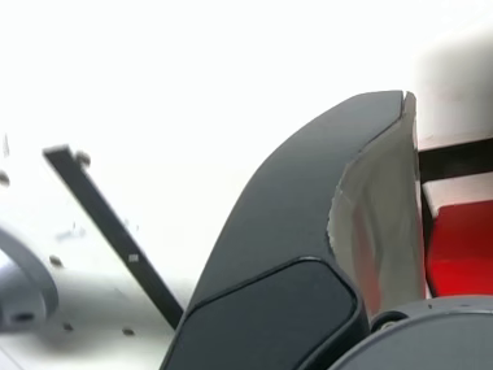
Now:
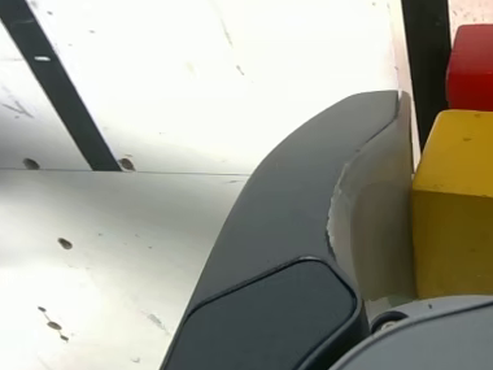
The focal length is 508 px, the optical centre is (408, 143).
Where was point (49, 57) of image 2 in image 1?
[138, 256]
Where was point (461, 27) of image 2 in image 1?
[441, 207]
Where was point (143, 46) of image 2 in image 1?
[206, 242]
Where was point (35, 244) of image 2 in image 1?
out of view
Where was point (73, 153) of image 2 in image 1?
[159, 321]
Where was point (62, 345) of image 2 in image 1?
out of view
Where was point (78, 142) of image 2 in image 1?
[163, 312]
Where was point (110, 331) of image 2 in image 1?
out of view
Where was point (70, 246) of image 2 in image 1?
out of view
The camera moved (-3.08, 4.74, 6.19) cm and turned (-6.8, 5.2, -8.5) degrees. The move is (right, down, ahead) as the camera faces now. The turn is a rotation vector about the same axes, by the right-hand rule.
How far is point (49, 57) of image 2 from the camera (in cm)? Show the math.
Match in image 1: (138, 256)
Lens distortion: small
With the camera's turn undone = (138, 256) rotated by (6.8, -5.2, 8.5) degrees = (70, 153)
Parallax in y = 153 - 57 = 96 px
Pixels from centre = 153 - 143 = 10 px
Depth = (focal length · move down - pixels from centre · move ahead) / parallax = (508 · 4.74 - 10 · 6.19) / 96 = (2407.92 - 61.9) / 96 = 2346.02 / 96 = 24.4 cm
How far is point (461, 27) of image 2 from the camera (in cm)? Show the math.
Match in image 1: (441, 207)
Lens distortion: small
With the camera's turn undone = (441, 207) rotated by (6.8, -5.2, 8.5) degrees = (390, 147)
Parallax in y = 147 - 27 = 120 px
Pixels from centre = 147 - 143 = 4 px
Depth = (focal length · move down - pixels from centre · move ahead) / parallax = (508 · 4.74 - 4 · 6.19) / 120 = (2407.92 - 24.76) / 120 = 2383.16 / 120 = 19.9 cm
